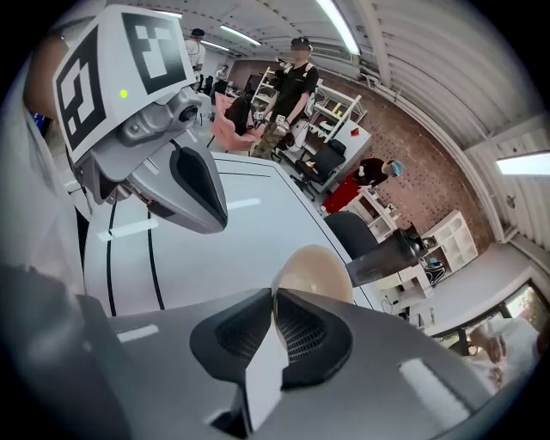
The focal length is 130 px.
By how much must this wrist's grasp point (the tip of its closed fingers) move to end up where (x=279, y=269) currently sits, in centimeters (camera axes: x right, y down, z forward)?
(1.7, 3.9, 14.4)

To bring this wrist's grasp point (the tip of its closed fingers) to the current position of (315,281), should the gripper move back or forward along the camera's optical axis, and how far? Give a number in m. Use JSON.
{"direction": "forward", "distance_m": 0.044}

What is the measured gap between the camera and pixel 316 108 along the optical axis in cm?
232.1

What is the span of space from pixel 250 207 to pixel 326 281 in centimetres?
23.9

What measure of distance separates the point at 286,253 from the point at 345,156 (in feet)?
8.27

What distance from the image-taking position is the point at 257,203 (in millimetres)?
340

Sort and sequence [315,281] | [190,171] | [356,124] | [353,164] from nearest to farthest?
[190,171]
[315,281]
[356,124]
[353,164]

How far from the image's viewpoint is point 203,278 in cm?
17.7

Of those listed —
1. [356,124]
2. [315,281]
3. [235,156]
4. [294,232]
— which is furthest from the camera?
[356,124]

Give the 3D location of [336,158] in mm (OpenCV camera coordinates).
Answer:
(1070, -1122, 2000)

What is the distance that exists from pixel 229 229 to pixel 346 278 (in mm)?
218

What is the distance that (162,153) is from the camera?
79mm

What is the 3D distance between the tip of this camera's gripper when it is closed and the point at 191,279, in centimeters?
13.6

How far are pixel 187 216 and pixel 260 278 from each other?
166 millimetres

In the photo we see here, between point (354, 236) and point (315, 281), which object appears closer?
point (315, 281)

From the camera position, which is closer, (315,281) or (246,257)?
(315,281)

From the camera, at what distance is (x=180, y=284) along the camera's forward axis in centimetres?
15.5

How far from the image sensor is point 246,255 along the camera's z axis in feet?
0.77

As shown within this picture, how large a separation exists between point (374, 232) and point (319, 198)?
4.439 ft

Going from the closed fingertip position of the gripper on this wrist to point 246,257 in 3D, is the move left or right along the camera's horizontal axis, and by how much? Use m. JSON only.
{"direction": "left", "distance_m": 0.046}

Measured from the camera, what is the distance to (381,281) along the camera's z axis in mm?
1736

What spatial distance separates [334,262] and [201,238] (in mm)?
214

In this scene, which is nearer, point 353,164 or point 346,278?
point 346,278

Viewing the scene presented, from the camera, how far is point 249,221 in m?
0.29

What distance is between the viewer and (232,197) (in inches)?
12.24

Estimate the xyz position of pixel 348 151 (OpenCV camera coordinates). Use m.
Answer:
(1.327, -1.288, 1.988)

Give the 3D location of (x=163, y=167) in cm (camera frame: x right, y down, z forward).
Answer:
(-9.0, -4.5, 8.1)
